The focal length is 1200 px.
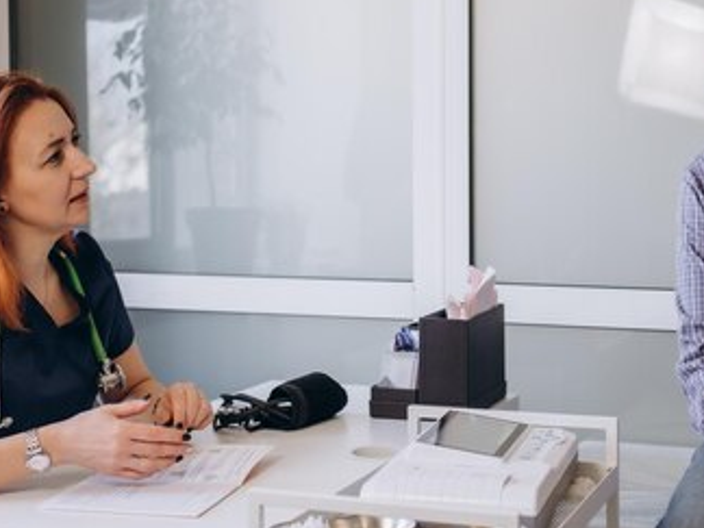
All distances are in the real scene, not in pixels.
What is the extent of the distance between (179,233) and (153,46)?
476mm

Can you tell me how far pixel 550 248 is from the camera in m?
2.66

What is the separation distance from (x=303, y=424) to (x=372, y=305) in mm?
867

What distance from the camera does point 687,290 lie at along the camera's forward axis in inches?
78.1

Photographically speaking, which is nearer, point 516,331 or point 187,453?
point 187,453

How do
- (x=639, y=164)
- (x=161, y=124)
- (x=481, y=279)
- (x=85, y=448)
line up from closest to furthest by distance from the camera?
(x=85, y=448) → (x=481, y=279) → (x=639, y=164) → (x=161, y=124)

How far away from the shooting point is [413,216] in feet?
9.11

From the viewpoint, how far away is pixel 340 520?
4.71ft

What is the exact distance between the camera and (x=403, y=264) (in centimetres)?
281

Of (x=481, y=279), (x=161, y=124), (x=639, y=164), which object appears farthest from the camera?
(x=161, y=124)

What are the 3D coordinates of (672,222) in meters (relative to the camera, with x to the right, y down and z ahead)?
(0.70, -0.09, 2.55)

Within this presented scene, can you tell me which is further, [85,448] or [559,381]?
[559,381]

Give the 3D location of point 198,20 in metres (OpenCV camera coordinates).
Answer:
(-0.38, -0.60, 2.99)

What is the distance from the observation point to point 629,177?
258 centimetres

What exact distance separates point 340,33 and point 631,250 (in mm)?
858

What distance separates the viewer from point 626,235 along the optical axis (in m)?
2.59

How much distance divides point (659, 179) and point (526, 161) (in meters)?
0.30

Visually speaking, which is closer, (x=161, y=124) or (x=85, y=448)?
(x=85, y=448)

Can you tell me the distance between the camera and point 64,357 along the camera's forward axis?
1870 millimetres

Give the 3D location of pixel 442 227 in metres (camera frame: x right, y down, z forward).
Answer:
(0.21, -0.09, 2.75)

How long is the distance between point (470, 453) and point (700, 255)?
71 cm

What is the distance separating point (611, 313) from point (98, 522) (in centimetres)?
144

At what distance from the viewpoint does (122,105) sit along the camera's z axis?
3.11 metres
